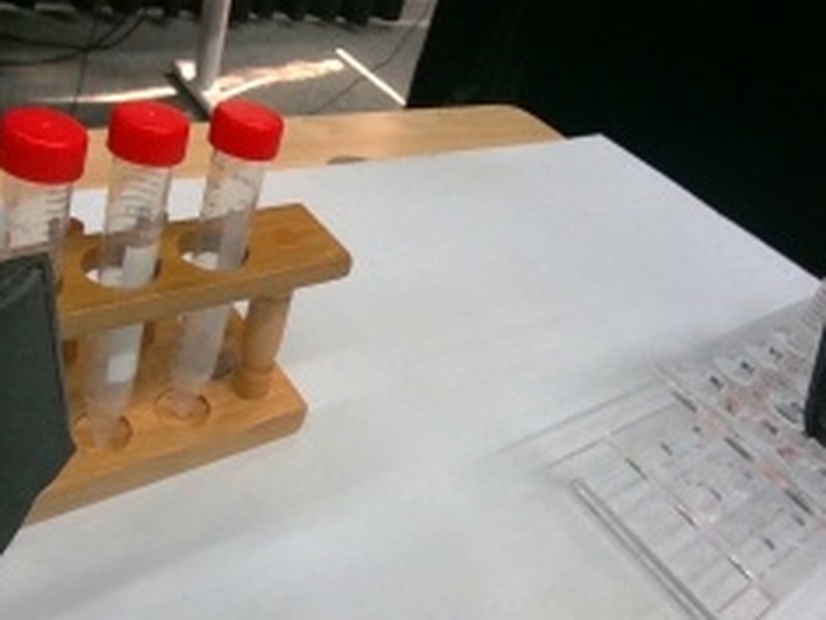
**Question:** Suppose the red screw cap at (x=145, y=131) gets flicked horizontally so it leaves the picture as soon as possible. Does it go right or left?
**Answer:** left

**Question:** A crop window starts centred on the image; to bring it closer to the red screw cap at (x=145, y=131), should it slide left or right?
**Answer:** left

